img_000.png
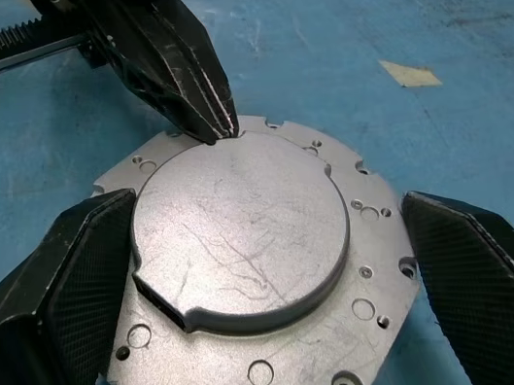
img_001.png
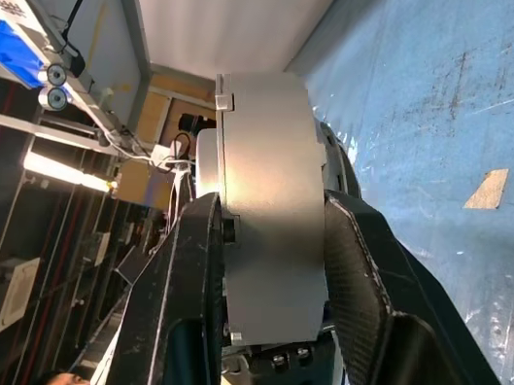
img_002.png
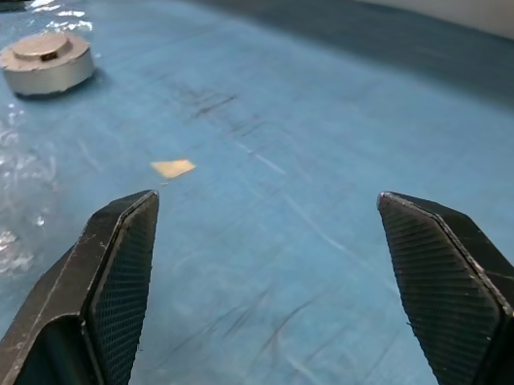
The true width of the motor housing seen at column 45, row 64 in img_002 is 89 millimeters.
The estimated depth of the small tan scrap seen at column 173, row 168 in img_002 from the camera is 304 millimeters.
